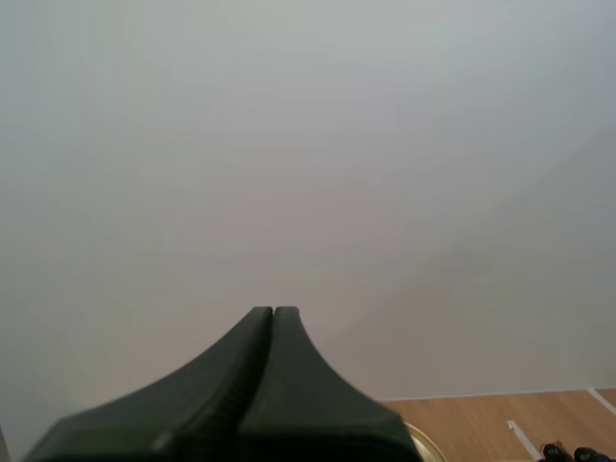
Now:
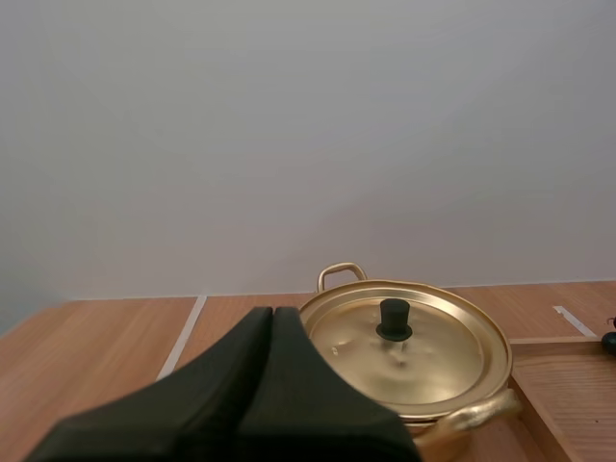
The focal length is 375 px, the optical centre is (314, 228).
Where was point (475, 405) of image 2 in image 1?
out of view
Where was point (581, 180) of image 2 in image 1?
[523, 313]
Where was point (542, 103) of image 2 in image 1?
[486, 259]
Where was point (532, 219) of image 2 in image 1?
[487, 344]
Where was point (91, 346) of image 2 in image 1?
out of view
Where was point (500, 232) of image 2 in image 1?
[461, 354]
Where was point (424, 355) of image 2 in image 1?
out of view
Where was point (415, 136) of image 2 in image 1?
[388, 284]
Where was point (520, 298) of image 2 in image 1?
[480, 412]
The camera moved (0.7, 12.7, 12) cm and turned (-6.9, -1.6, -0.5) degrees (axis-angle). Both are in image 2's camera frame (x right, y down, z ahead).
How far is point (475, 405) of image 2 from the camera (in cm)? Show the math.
Same point in image 1: out of view, so can't triangulate
Depth by eye ≈ 20.4 cm
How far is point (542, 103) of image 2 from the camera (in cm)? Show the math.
Same point in image 1: (486, 259)
Lens distortion: small
Corrected for the turn = (486, 259) rotated by (6.9, 1.6, 0.5) degrees = (498, 215)
Parallax in y = 215 - 103 = 112 px
Pixels from centre = 215 - 228 = -13 px
Depth = (focal length · move down - pixels from centre · move ahead) / parallax = (375 · 12.7 - (-13) · 12) / 112 = (4762.5 - (-156)) / 112 = 4918.5 / 112 = 43.9 cm
